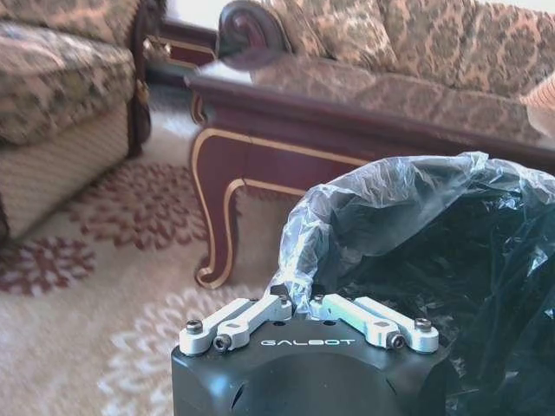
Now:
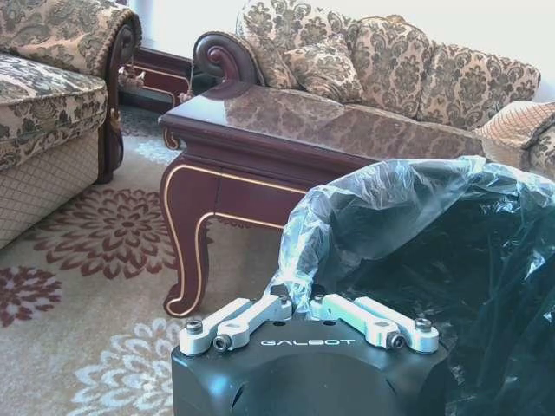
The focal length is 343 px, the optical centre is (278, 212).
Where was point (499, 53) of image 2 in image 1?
[553, 10]
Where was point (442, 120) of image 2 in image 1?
[483, 88]
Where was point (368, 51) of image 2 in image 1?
[403, 15]
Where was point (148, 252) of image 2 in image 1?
[178, 225]
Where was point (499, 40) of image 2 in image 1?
out of view
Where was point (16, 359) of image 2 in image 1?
[56, 323]
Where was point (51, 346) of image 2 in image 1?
[88, 312]
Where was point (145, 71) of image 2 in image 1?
[171, 45]
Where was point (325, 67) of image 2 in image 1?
[356, 34]
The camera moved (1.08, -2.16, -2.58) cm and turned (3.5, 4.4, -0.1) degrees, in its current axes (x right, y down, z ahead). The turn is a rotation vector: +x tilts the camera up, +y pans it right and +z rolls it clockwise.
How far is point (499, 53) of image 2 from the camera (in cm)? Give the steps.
Same point in image 1: (553, 10)
Lens distortion: small
Corrected for the turn = (553, 10) rotated by (-3.5, -4.4, 0.1) degrees = (505, 48)
Parallax in x = 505 - 499 = 6 px, too small to triangulate
Depth ≈ 247.0 cm
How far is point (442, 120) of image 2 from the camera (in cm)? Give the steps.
Same point in image 1: (483, 88)
Lens distortion: small
Corrected for the turn = (483, 88) rotated by (-3.5, -4.4, 0.1) degrees = (445, 116)
Parallax in y = 116 - 120 = -4 px, too small to triangulate
Depth ≈ 230.7 cm
